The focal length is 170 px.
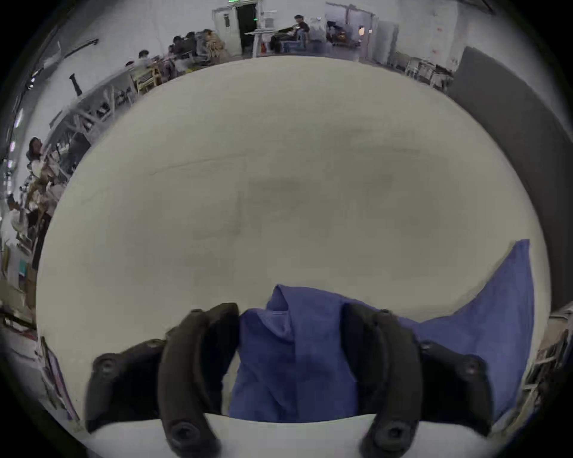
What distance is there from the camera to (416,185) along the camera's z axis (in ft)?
0.488

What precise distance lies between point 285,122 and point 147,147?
242 mm

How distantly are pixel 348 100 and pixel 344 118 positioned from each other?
0.083 meters

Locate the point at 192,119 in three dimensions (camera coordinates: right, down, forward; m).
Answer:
(-0.167, -0.195, 0.229)

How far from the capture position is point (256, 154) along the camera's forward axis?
171 millimetres

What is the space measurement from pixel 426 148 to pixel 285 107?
224 millimetres

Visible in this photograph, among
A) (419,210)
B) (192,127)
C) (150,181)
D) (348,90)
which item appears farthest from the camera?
(348,90)

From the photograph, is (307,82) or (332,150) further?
(307,82)

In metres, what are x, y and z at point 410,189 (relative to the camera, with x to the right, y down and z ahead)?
(0.132, -0.042, 0.148)

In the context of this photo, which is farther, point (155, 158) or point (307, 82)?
point (307, 82)

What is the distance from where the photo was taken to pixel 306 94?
243 millimetres

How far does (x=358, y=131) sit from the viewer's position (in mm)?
184

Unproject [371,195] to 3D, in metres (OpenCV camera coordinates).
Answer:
(0.081, -0.032, 0.148)

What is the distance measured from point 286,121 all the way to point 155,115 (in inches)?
14.90

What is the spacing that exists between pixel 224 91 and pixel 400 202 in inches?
15.73

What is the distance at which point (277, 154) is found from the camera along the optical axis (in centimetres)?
16.9

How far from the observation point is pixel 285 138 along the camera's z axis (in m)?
0.178

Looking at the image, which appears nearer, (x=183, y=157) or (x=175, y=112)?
(x=183, y=157)

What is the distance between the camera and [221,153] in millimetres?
176

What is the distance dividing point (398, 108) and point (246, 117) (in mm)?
293

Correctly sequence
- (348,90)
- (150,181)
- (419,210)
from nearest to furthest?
(419,210), (150,181), (348,90)

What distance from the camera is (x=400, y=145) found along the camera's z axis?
174mm

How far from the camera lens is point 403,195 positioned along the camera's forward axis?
0.146 m
